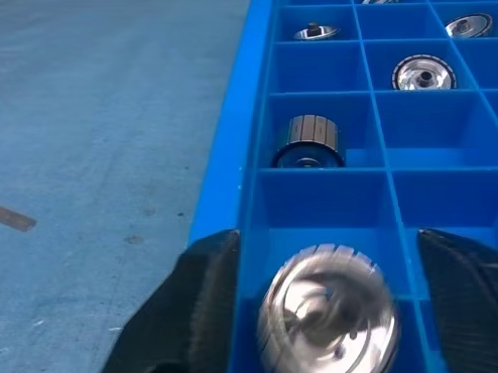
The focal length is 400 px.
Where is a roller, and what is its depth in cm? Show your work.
Location: (329, 325)
Endpoints: (266, 293), (392, 357)
Apparent span = √((392 - 266)² + (357 - 293)²) = 141 px
Physical span ≈ 3.9 cm
Distance = focal length · physical span / apparent span = 400 · 3.9 / 141 = 11.1 cm
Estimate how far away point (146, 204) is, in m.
0.206
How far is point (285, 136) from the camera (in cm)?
18.5
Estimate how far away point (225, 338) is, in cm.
8.4
